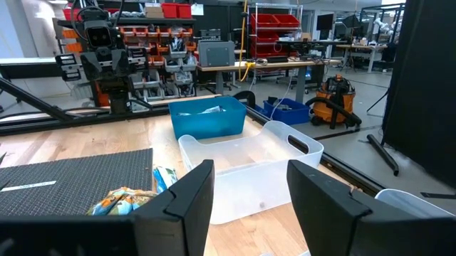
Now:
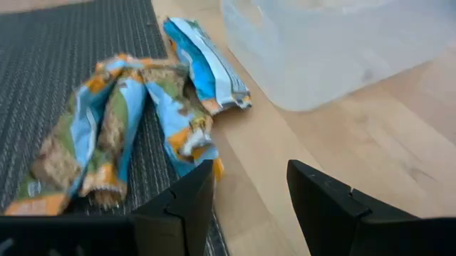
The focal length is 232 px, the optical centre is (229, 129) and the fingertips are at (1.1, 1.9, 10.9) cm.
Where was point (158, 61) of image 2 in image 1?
[143, 191]
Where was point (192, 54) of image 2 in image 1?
[163, 188]
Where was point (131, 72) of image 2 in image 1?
[126, 196]
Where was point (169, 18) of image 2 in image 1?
[157, 167]
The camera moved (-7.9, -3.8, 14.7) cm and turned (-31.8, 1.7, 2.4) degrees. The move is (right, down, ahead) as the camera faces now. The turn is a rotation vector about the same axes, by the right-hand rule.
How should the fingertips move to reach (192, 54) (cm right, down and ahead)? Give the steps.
Same point in image 1: (163, 188)
Lens distortion: small
Without the rotation = (163, 188) rotated by (31.8, -1.7, -2.4) degrees = (154, 59)
Parallax in x = 154 - 192 = -38 px
Pixels from centre = 154 - 229 = -75 px
Depth = (focal length × move right - pixels from centre × move ahead) / parallax = (232 × (-7.9) - (-75) × 14.7) / (-38) = (-1832.8 - (-1102.5)) / (-38) = -730.3 / (-38) = 19.2 cm
Right of the camera = (x - centre x) × depth / focal length = (192 - 229) × 19.2 / 232 = -3.1 cm
Down from the camera = (y - centre y) × depth / focal length = (54 - 129) × 19.2 / 232 = -6.2 cm
Offset = (right, down, depth) - fingertips = (-3.1, -6.2, 19.2) - (1.1, 1.9, 10.9) = (-4.2, -8.1, 8.3) cm
Between the fingers? no
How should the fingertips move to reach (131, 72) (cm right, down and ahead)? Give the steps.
Same point in image 1: (126, 196)
Lens distortion: small, but there's too little parallax to triangulate reliably
Depth by eye ≈ 18.3 cm
Right of the camera = (x - centre x) × depth / focal length = (131 - 229) × 18.3 / 232 = -7.7 cm
Down from the camera = (y - centre y) × depth / focal length = (72 - 129) × 18.3 / 232 = -4.5 cm
Offset = (right, down, depth) - fingertips = (-7.7, -4.5, 18.3) - (1.1, 1.9, 10.9) = (-8.8, -6.4, 7.4) cm
Between the fingers? no
